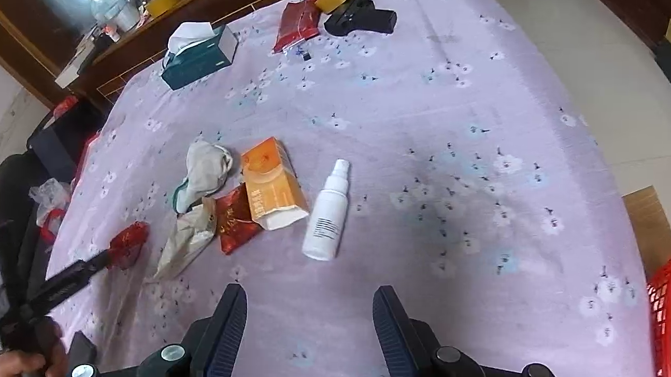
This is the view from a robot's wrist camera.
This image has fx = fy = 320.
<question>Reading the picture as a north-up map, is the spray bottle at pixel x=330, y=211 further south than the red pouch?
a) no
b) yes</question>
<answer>b</answer>
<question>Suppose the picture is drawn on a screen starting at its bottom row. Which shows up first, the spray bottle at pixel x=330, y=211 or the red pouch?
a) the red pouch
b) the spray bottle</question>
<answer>b</answer>
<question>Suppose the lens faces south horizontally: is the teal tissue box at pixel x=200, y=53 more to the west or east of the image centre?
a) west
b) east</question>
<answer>b</answer>
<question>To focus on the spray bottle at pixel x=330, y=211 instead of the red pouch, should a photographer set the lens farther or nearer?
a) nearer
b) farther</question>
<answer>a</answer>
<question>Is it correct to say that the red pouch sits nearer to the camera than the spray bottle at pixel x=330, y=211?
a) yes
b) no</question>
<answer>b</answer>
